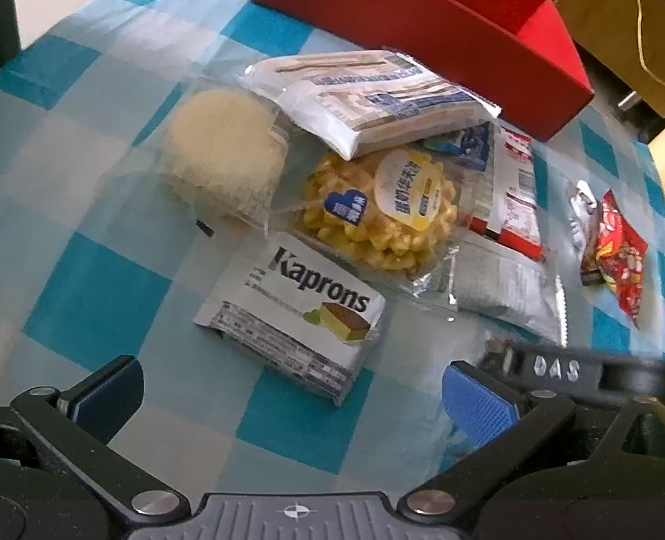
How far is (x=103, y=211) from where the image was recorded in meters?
0.21

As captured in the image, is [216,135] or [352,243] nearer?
[216,135]

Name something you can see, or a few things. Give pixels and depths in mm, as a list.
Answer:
- round cake (223, 154): 194 mm
- yellow waffle pack (378, 211): 216 mm
- wafer pack (372, 98): 233 mm

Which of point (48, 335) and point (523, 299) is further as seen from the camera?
point (523, 299)

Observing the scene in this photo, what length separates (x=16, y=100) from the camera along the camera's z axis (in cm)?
20.9

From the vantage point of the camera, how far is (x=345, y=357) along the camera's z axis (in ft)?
0.69

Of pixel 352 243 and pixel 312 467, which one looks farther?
pixel 352 243

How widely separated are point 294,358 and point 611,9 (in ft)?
3.45

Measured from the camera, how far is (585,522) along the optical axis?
51mm

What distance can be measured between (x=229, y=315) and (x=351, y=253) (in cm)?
6.8

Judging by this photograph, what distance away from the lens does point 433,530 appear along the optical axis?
2.18 inches

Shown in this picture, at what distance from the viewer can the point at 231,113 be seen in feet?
0.68

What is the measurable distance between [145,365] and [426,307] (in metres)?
0.15

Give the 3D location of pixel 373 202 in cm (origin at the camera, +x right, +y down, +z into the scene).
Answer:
(1.9, -3.1, 21.7)

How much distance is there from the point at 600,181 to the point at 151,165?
0.39 meters

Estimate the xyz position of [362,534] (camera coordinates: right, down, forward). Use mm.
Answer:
(5, 35, 55)

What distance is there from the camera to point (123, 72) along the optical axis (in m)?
0.24

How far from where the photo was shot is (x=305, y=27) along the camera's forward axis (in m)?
0.31
